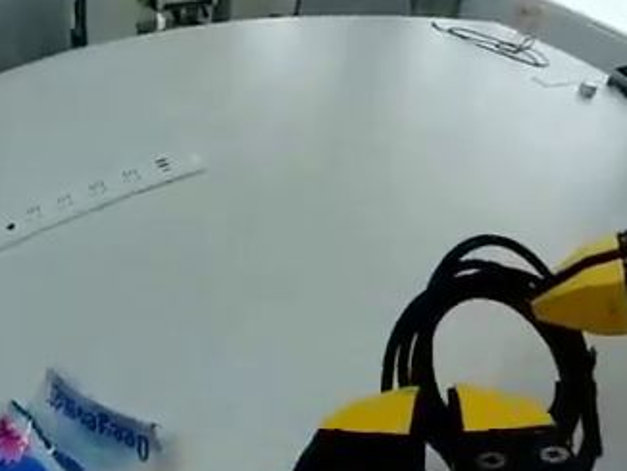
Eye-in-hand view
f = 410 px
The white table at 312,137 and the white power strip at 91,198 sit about 28.7 cm from each other.
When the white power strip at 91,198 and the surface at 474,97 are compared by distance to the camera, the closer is the white power strip at 91,198.
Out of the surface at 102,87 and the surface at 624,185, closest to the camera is the surface at 624,185.
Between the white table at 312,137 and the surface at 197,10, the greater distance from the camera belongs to the surface at 197,10.
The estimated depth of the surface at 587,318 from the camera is 13.0 cm.
